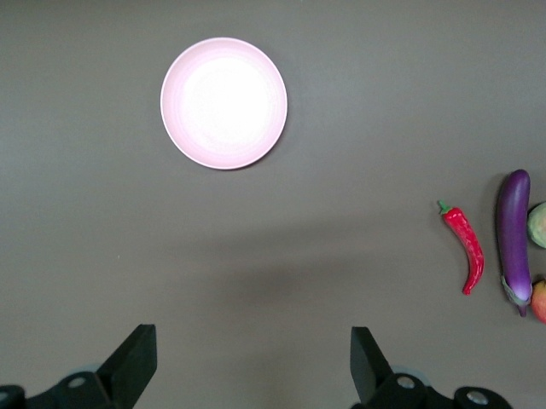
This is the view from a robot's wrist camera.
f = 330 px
the pink plate at <223, 104> side relative to gripper (left/right):
left
the pink plate at <223, 104> vertical alignment error from the tool axis, hand camera (meters; use signs: + is up):
0.196
